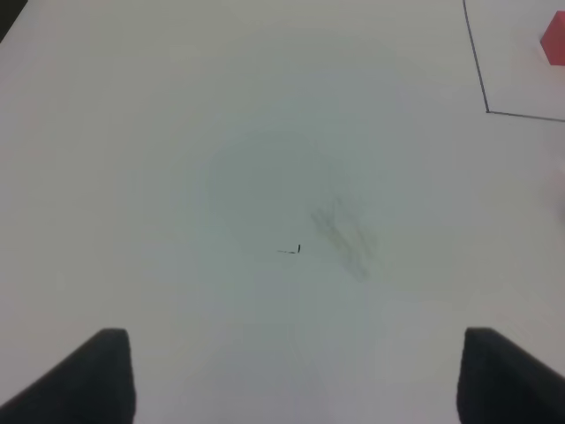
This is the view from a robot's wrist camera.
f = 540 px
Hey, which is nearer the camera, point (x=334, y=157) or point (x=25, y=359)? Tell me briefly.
Point (x=25, y=359) is closest.
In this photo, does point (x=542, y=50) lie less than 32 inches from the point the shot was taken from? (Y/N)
Y
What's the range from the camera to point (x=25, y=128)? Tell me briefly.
Depth: 18.7 inches.
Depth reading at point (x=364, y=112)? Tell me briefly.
20.7 inches from the camera.
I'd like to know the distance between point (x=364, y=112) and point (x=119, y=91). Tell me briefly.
Somewhere around 9.3 inches.
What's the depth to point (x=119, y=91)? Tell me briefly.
20.3 inches from the camera.
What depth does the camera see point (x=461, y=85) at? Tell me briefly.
Roughly 22.3 inches.
